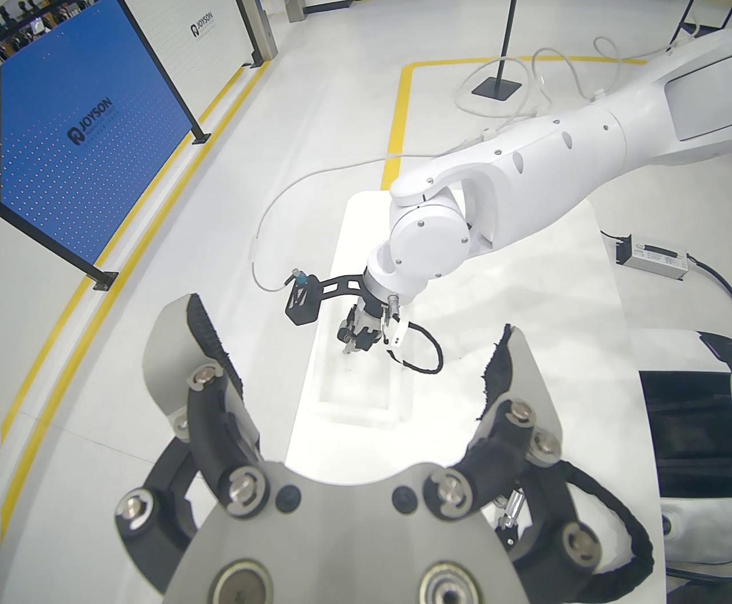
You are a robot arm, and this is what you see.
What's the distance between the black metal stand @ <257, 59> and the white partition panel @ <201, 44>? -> 101.3cm
